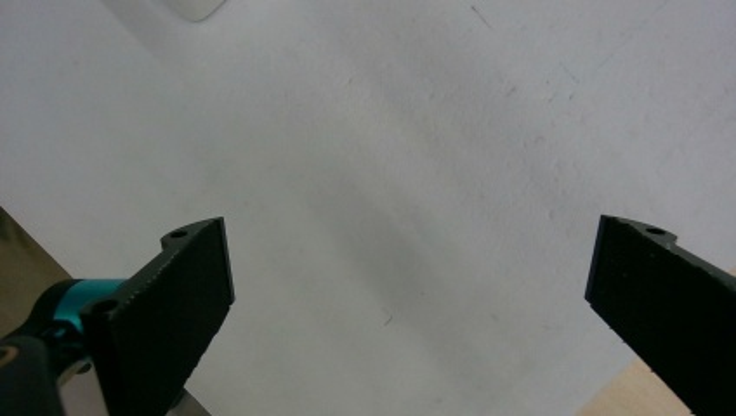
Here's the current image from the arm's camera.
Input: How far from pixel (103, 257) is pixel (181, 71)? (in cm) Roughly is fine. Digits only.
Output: 10
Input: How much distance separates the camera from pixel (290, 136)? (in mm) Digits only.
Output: 184
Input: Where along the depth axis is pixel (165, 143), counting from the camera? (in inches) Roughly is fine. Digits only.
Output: 7
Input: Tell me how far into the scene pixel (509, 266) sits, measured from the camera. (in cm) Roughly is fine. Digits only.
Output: 19
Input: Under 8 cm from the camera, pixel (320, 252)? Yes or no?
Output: no
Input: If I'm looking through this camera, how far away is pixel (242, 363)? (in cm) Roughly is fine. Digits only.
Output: 19
